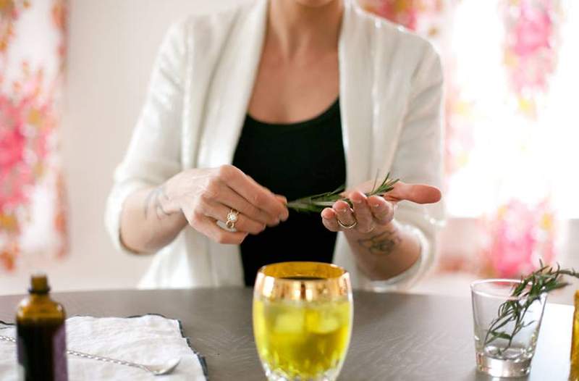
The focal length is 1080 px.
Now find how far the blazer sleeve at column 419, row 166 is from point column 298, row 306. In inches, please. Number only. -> 25.1
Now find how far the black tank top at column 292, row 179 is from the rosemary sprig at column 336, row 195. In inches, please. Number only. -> 15.4
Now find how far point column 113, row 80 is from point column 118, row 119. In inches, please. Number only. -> 3.3
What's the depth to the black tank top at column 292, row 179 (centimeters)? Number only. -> 168.5
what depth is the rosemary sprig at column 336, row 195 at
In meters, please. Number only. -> 1.297
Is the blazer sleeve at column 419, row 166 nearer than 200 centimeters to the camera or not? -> Yes
